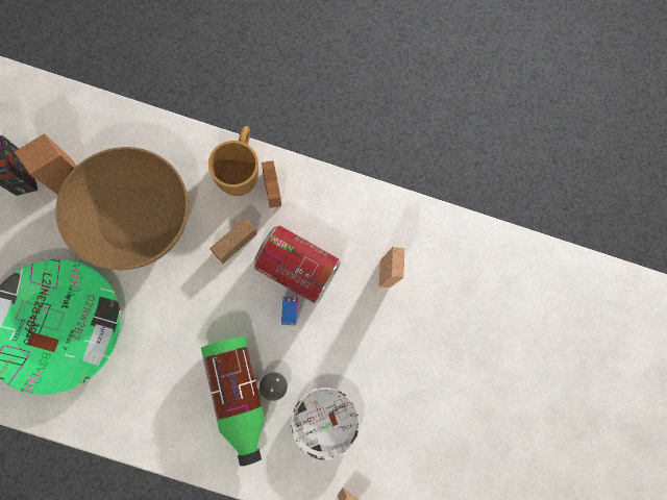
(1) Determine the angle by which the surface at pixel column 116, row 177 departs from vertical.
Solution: 48 degrees
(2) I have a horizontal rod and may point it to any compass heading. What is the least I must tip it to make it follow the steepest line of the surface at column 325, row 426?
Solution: 0 degrees
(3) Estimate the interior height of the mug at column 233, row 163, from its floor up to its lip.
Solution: 57 mm
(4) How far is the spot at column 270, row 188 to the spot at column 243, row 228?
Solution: 73 mm
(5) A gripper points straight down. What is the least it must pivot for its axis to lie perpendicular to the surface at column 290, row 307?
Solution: 0 degrees
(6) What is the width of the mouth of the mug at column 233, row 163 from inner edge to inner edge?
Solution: 65 mm
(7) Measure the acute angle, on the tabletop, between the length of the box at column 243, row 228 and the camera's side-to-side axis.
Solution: 44 degrees
